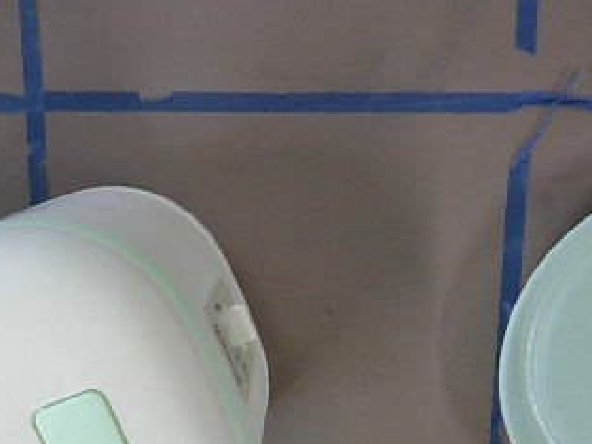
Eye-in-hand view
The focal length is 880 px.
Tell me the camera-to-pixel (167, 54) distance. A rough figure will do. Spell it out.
four hundred forty-one millimetres

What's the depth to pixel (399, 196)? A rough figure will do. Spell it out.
four hundred forty-seven millimetres

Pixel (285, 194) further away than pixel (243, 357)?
yes

